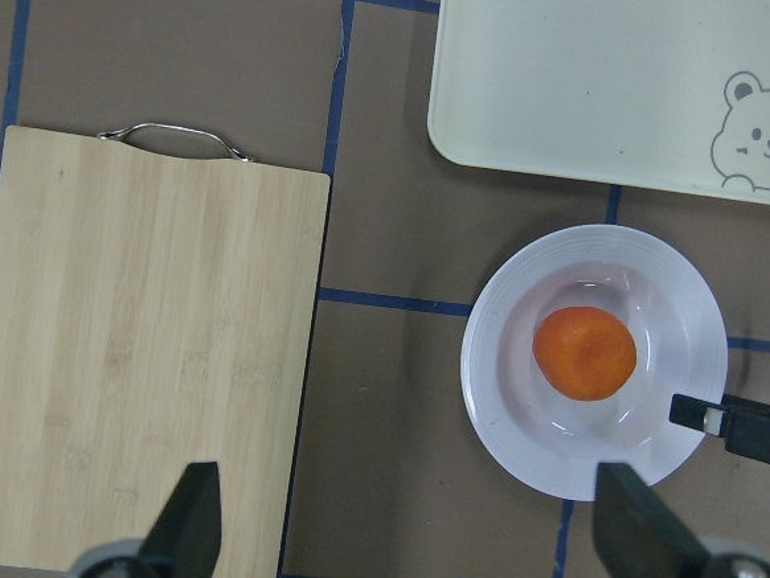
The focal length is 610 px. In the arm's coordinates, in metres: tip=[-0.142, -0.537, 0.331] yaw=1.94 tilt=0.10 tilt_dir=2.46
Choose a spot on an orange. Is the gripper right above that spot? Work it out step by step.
Orange: at (582, 347)
Going straight down, the gripper lands at: (333, 310)
Gap right in the picture ≈ 0.183 m
Gap up in the picture ≈ -0.024 m
Picture right, in the arm's axes = (cos(yaw), sin(yaw)) = (cos(1.94), sin(1.94)) = (-0.361, 0.933)
Picture up, in the arm's axes = (-sin(yaw), cos(yaw)) = (-0.933, -0.361)
Move = gap right * picture right + gap up * picture up = 0.183 * (-0.361, 0.933) + (-0.024) * (-0.933, -0.361) = (-0.044, 0.179) m
Target = tip + move = (-0.142, -0.537) + (-0.044, 0.179) = (-0.186, -0.358) m
Length of the move = sqrt((-0.044)^2 + 0.179^2) = 0.184 m
Lined up (within 0.02 m)? 0.184 >= 0.02, so no
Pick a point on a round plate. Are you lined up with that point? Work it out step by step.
Round plate: at (548, 438)
Going straight down, the gripper lands at: (333, 310)
Gap right in the picture ≈ 0.175 m
Gap up in the picture ≈ -0.107 m
Picture right, in the arm's axes = (cos(yaw), sin(yaw)) = (cos(1.94), sin(1.94)) = (-0.361, 0.933)
Picture up, in the arm's axes = (-sin(yaw), cos(yaw)) = (-0.933, -0.361)
Move = gap right * picture right + gap up * picture up = 0.175 * (-0.361, 0.933) + (-0.107) * (-0.933, -0.361) = (0.037, 0.202) m
Target = tip + move = (-0.142, -0.537) + (0.037, 0.202) = (-0.105, -0.335) m
Length of the move = sqrt(0.037^2 + 0.202^2) = 0.205 m
Lined up (within 0.02 m)? 0.205 >= 0.02, so no
